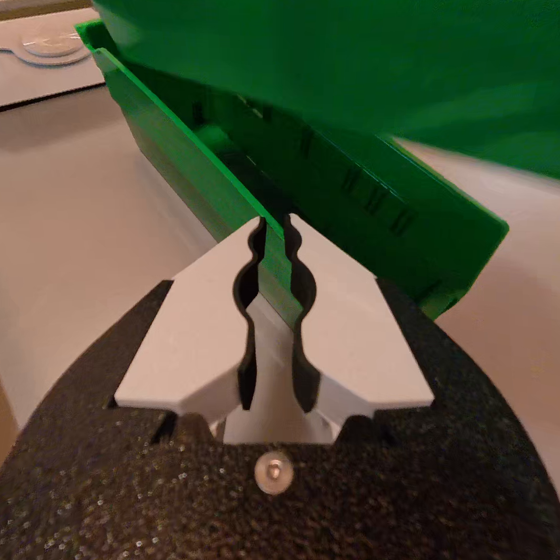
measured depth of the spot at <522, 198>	32.0cm.
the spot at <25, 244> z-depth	23.7cm.
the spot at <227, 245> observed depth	11.1cm.
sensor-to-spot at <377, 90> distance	7.7cm.
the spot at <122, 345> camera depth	7.7cm.
